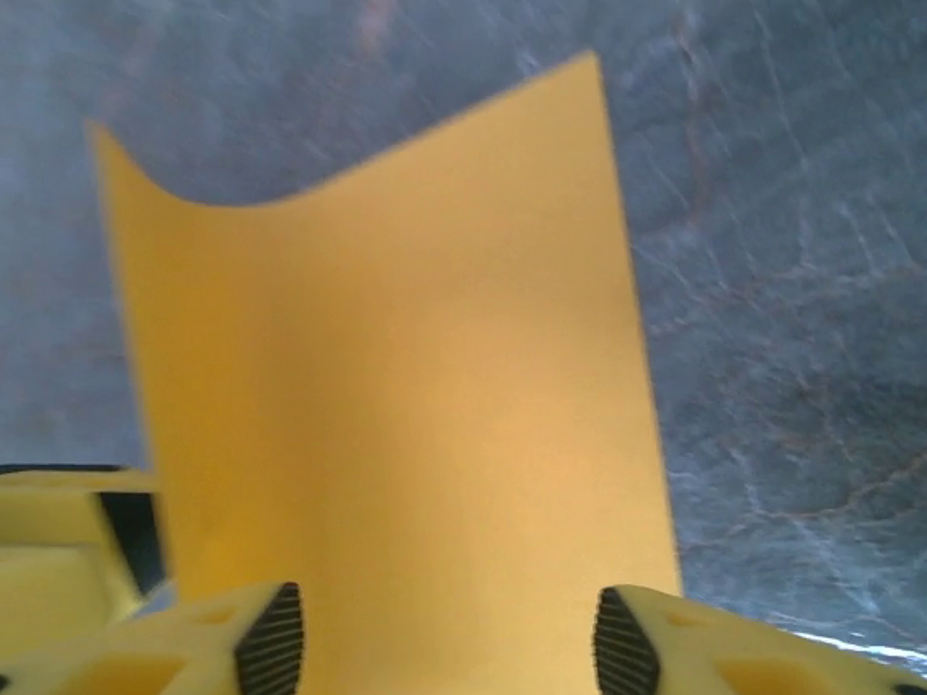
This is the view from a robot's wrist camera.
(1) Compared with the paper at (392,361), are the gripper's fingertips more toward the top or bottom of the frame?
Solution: bottom
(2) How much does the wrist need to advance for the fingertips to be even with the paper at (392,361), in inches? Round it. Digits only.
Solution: 4
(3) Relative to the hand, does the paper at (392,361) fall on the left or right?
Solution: left
